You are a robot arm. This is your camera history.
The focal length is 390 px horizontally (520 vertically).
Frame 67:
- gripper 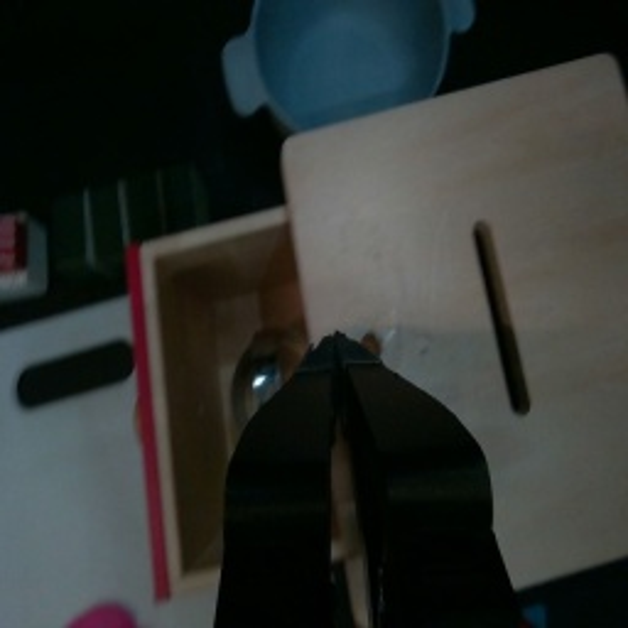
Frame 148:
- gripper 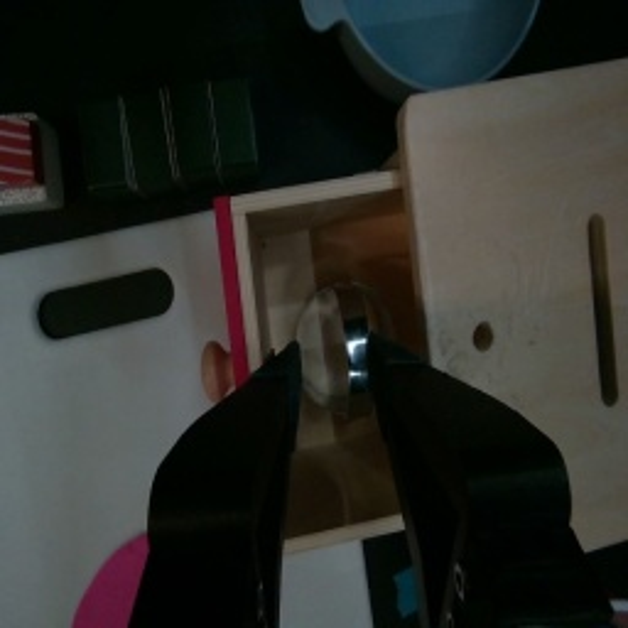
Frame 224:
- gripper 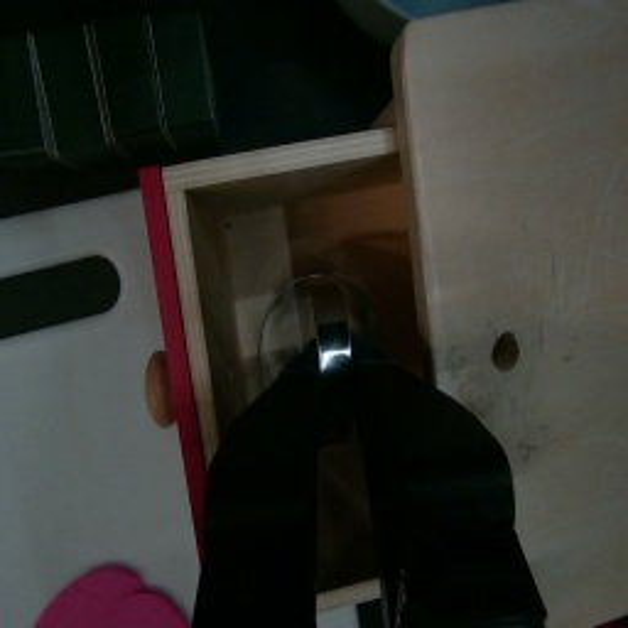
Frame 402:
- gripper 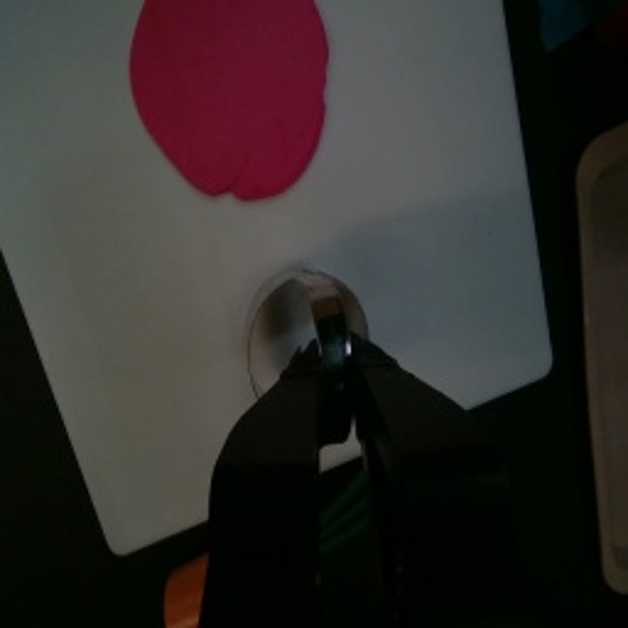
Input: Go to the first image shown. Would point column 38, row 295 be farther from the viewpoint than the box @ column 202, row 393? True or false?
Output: True
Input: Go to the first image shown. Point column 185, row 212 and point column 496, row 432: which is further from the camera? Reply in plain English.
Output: Point column 185, row 212 is deeper.
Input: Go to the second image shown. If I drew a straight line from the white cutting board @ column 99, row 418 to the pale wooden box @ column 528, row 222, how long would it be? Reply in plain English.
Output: approx 247 millimeters
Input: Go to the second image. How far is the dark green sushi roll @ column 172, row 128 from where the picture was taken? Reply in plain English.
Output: Depth: 207 millimeters.
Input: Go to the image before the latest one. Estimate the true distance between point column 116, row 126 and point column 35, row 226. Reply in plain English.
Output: Estimated: 70 millimeters.
